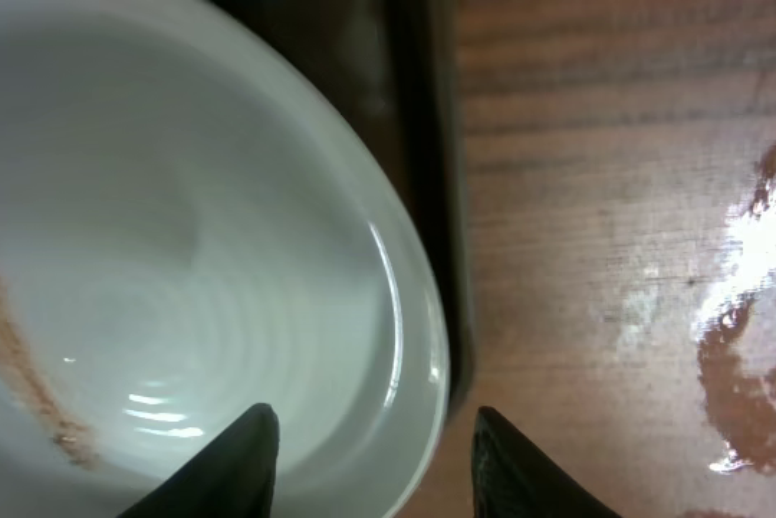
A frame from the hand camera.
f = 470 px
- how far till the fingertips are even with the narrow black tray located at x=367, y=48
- 50 millimetres
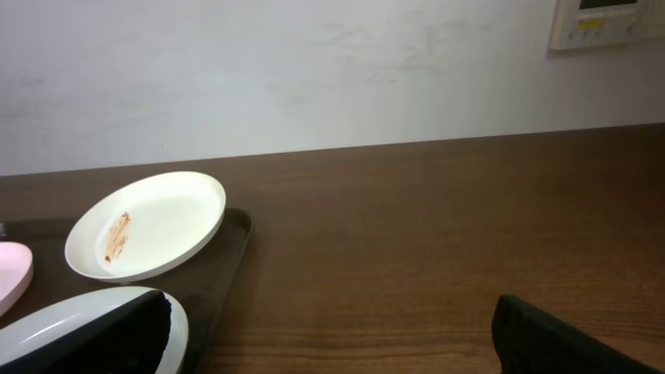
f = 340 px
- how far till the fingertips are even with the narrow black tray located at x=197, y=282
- 206 millimetres
